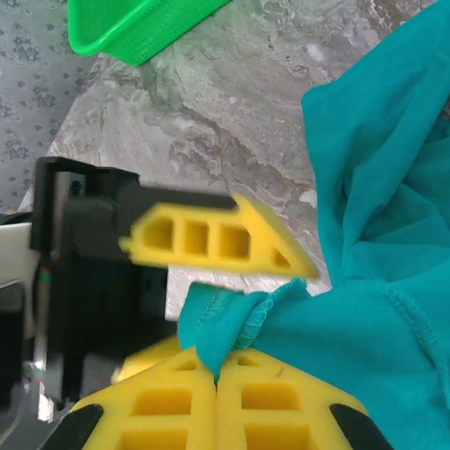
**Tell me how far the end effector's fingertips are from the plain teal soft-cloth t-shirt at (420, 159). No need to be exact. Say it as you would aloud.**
thirty-one centimetres

